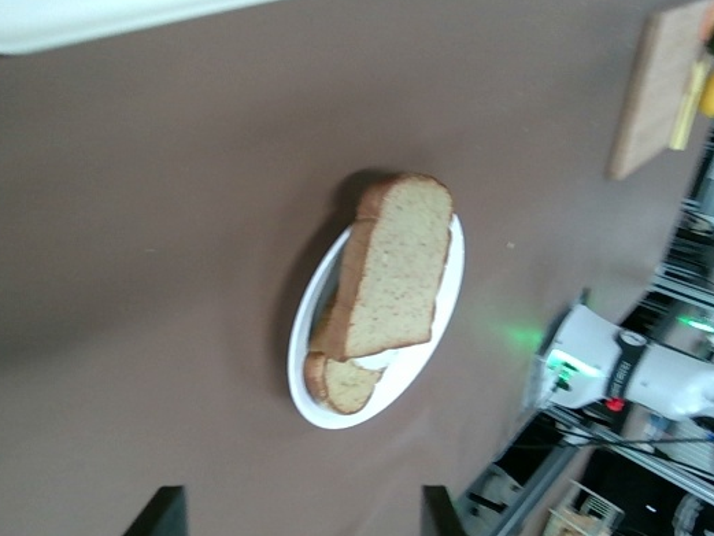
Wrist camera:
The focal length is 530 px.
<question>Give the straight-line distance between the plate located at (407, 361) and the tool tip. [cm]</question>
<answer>38.0 cm</answer>
